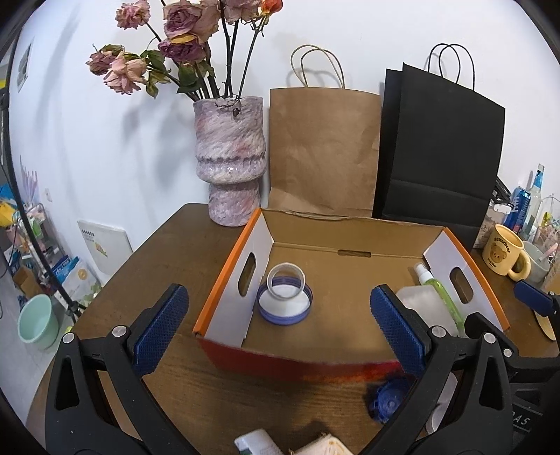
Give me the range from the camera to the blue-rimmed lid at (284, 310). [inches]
9.1 inches

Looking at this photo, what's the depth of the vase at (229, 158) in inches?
12.8 inches

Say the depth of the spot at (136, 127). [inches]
17.5 inches

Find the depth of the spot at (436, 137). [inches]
10.3 inches

